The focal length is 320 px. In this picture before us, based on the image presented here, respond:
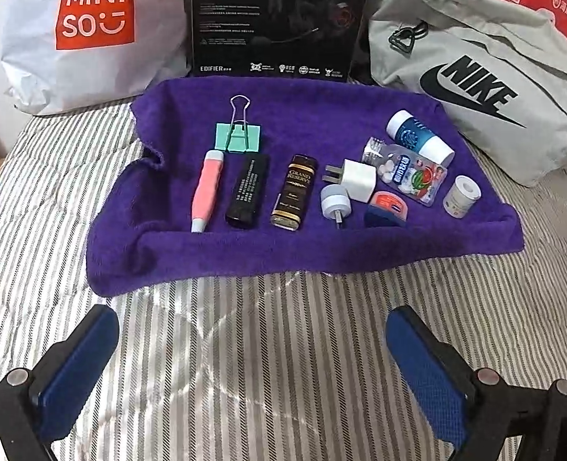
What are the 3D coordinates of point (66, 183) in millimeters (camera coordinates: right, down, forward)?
(-207, -44, 257)

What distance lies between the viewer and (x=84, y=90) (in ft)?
0.939

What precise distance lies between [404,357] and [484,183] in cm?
26.3

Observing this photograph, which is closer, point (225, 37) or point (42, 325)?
point (42, 325)

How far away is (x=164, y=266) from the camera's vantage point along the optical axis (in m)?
0.214

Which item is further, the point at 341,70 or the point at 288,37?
the point at 341,70

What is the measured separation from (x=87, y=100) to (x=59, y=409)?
35.5 cm

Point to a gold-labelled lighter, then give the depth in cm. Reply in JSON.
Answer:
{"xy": [296, 191], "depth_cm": 26.4}

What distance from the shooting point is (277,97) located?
0.333 meters

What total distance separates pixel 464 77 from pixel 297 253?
30.4 centimetres

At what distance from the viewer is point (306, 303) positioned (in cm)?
22.6

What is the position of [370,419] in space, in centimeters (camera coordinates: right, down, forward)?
(5.9, 12.4, 18.1)

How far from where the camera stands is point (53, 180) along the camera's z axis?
25.7 cm

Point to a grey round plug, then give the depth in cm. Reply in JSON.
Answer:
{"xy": [335, 204], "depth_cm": 24.9}

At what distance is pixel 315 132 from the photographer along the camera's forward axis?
0.329 meters

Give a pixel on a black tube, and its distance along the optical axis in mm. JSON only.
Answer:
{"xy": [248, 192], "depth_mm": 256}

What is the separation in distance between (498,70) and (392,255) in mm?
277

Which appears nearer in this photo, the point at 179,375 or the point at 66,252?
the point at 179,375

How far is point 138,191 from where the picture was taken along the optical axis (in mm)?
215

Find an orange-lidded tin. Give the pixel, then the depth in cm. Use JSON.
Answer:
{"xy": [389, 209], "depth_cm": 25.4}

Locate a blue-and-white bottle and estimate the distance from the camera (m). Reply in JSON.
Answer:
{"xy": [419, 137], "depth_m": 0.305}

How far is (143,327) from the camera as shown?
0.198m

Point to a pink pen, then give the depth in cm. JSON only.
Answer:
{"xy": [208, 190], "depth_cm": 25.2}
